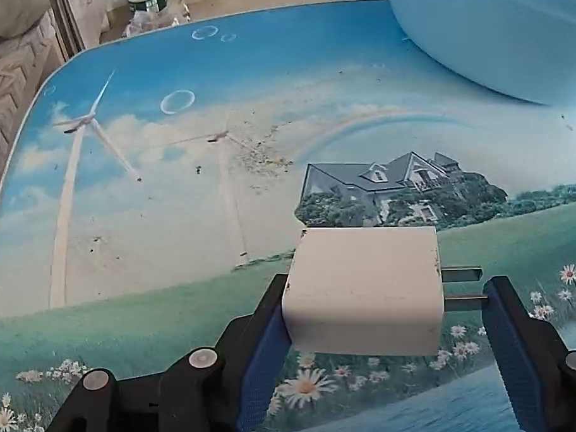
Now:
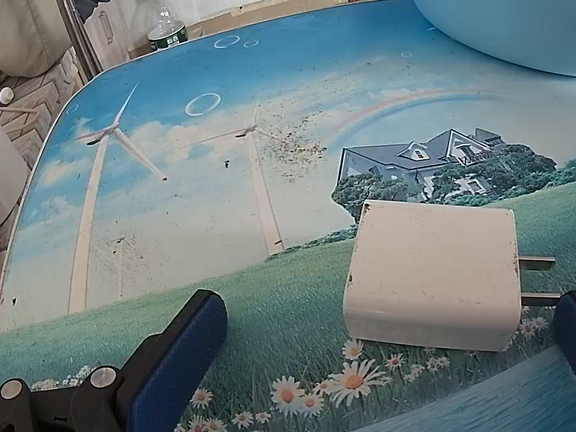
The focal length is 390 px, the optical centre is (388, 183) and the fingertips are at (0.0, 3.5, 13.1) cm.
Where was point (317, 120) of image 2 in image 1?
[286, 131]
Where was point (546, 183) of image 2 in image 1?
[495, 214]
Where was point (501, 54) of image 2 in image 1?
[470, 75]
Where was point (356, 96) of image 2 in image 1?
[325, 108]
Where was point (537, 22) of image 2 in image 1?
[509, 53]
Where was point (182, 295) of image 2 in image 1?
[158, 298]
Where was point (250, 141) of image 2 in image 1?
[221, 148]
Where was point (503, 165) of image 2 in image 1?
[457, 193]
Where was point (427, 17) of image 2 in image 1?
[402, 26]
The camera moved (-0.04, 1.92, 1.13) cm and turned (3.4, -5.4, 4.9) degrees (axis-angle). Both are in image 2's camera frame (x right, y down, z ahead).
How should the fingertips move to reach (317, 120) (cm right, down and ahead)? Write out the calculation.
Same point in image 1: (286, 131)
Lens distortion: small
With the camera's turn undone = (286, 131) rotated by (-3.4, 5.4, -4.9) degrees = (322, 162)
Parallax in y = 162 - 120 = 42 px
Pixels from centre = 162 - 183 = -21 px
Depth = (focal length · move down - pixels from centre · move ahead) / parallax = (390 · 1.92 - (-21) · 1.13) / 42 = (748.8 - (-23.73)) / 42 = 772.53 / 42 = 18.4 cm
Right of the camera = (x - centre x) · depth / focal length = (317 - 388) · 18.4 / 390 = -3.3 cm
Down from the camera = (y - centre y) · depth / focal length = (120 - 183) · 18.4 / 390 = -3.0 cm
Offset = (right, down, depth) - fingertips = (-3.3, -3.0, 18.4) - (0.0, 3.5, 13.1) = (-3.3, -6.5, 5.3) cm
Would the fingertips close on that exact spot? no
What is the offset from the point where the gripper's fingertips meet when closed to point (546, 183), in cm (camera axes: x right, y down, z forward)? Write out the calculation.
Same point in image 1: (495, 214)
Lens distortion: small
With the camera's turn undone = (495, 214) rotated by (-3.4, 5.4, -4.9) degrees = (540, 228)
Parallax in y = 228 - 183 = 45 px
Pixels from centre = 228 - 183 = 45 px
Depth = (focal length · move down - pixels from centre · move ahead) / parallax = (390 · 1.92 - 45 · 1.13) / 45 = (748.8 - 50.85) / 45 = 697.95 / 45 = 15.5 cm
Right of the camera ≈ 6.7 cm
Down from the camera ≈ 0.0 cm
Offset = (right, down, depth) - fingertips = (6.7, 0.0, 15.5) - (0.0, 3.5, 13.1) = (6.7, -3.5, 2.4) cm
Would the fingertips close on that exact spot? no
